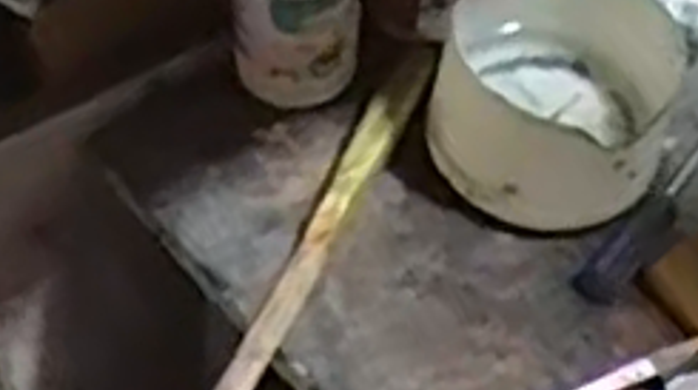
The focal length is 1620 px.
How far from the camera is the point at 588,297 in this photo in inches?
23.61

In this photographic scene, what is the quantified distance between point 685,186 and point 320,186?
144 mm

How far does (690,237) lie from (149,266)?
0.756 ft

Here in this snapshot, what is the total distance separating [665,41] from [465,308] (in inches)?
5.19

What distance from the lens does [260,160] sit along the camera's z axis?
63.0 cm

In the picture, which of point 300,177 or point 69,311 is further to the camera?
point 69,311

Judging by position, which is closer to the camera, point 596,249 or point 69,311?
point 596,249

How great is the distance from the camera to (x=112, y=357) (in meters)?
0.74

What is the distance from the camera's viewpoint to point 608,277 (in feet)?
1.98

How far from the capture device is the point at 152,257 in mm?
688

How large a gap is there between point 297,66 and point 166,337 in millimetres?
158

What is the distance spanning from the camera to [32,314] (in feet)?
2.25

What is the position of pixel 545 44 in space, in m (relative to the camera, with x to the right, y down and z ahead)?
(0.078, -0.060, 0.646)

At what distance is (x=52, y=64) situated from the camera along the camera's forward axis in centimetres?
62.4

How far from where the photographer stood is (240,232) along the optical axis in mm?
610

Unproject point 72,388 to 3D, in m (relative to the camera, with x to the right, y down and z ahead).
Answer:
(-0.129, 0.091, 0.756)

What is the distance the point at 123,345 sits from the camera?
73.4cm

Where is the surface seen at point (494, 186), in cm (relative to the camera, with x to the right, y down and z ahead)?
(5.4, -0.3, 59.7)

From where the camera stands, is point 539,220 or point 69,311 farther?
point 69,311

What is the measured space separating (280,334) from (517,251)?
0.321ft
